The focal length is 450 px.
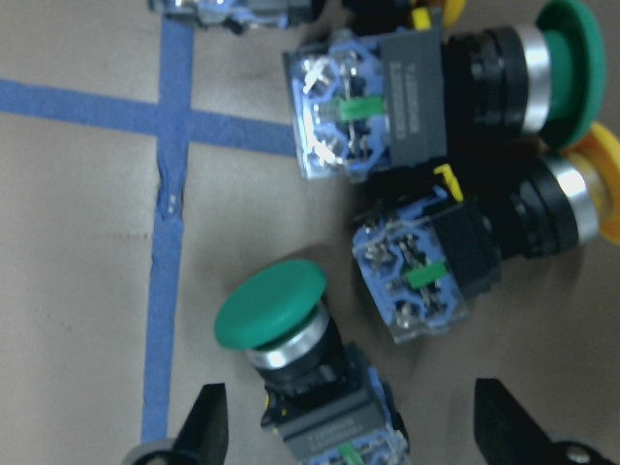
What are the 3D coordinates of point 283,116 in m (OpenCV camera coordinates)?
(-0.009, -0.037, 0.143)

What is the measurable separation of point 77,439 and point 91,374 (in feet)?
0.10

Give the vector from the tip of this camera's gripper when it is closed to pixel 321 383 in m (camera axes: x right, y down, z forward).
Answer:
(-0.010, -0.011, -0.021)

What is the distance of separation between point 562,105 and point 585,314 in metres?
0.09

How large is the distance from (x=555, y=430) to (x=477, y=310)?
0.213 ft

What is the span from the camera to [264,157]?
14.6 centimetres

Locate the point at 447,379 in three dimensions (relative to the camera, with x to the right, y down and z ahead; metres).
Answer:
(0.051, 0.056, 0.172)

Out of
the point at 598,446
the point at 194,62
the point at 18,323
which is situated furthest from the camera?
the point at 598,446

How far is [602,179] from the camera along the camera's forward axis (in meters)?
0.12

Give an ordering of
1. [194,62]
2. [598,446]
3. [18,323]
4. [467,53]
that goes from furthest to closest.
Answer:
[598,446] > [18,323] > [194,62] > [467,53]

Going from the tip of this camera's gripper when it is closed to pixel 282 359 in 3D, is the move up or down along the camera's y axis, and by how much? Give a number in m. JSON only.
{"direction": "up", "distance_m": 0.020}

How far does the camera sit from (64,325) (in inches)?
6.37

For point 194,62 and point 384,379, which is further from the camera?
point 384,379

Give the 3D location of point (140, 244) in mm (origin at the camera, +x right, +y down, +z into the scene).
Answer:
(-59, 4, 154)

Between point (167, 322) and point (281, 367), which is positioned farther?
point (167, 322)

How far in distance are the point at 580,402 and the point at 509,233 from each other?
94mm

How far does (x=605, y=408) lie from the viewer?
0.18 m

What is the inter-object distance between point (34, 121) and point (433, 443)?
0.18m

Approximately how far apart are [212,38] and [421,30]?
0.205ft

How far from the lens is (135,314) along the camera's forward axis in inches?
6.34

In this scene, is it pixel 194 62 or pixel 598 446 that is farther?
pixel 598 446

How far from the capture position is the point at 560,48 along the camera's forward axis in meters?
0.12

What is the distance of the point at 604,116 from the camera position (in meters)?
0.15

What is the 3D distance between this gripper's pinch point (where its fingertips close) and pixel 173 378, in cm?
6.5

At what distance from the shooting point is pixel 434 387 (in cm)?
17.3

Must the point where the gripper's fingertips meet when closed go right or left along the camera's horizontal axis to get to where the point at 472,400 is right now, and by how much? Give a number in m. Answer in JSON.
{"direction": "right", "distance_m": 0.050}

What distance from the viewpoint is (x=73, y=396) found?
6.71 inches
